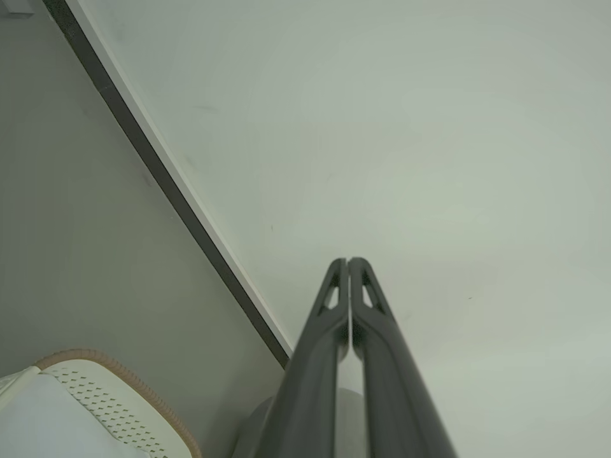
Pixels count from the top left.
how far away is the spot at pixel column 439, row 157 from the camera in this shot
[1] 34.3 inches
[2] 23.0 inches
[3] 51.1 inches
2
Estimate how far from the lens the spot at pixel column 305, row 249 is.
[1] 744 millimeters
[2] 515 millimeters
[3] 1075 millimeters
1
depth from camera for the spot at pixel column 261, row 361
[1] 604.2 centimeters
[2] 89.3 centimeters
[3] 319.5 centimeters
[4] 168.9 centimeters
2
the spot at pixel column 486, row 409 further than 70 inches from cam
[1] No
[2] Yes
1
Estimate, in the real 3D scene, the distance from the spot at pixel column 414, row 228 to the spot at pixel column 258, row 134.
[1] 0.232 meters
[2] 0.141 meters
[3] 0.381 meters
3
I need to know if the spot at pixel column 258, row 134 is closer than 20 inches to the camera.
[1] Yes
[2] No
2
